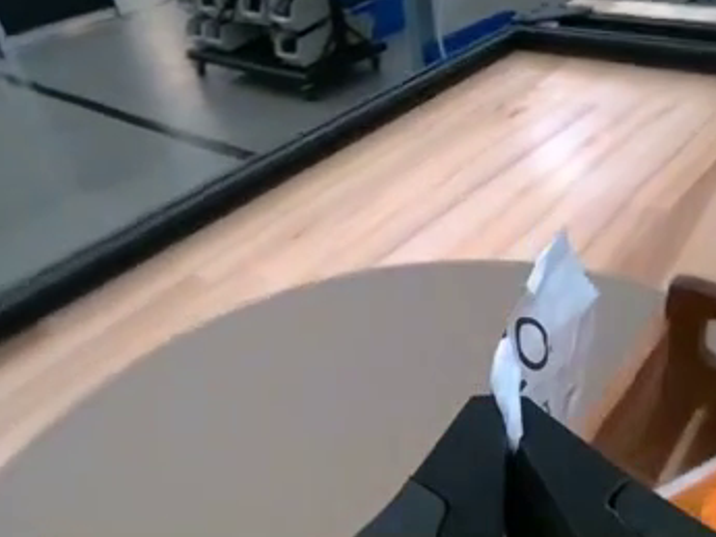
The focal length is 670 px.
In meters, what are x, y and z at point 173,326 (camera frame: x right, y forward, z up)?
(-0.098, 0.374, -0.032)

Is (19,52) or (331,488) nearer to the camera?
(331,488)

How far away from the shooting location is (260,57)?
3.23m

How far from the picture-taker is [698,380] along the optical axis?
0.773 feet

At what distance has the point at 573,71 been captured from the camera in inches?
23.12

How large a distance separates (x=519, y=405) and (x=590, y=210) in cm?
32.7

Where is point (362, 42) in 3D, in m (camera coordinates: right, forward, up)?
(0.031, 3.193, 1.039)

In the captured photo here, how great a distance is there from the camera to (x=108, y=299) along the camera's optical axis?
40.7 cm

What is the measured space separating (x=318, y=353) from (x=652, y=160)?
0.27 m

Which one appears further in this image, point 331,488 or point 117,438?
point 117,438

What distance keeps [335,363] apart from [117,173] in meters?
2.64

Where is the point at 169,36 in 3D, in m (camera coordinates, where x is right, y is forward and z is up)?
(-1.127, 4.352, 1.406)

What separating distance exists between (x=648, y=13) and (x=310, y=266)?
0.48 metres

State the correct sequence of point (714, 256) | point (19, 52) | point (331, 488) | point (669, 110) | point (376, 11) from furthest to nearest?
1. point (19, 52)
2. point (376, 11)
3. point (669, 110)
4. point (714, 256)
5. point (331, 488)

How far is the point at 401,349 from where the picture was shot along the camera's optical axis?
1.055ft

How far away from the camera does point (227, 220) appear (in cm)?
46.4

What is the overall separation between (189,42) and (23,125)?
0.87 m

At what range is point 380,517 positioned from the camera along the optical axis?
66 millimetres

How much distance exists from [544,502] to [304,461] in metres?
0.22

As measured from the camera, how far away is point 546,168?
1.468 feet

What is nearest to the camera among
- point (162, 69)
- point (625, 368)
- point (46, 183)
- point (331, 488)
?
point (625, 368)

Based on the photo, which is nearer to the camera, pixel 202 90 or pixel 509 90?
pixel 509 90

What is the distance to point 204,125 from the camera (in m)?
3.03
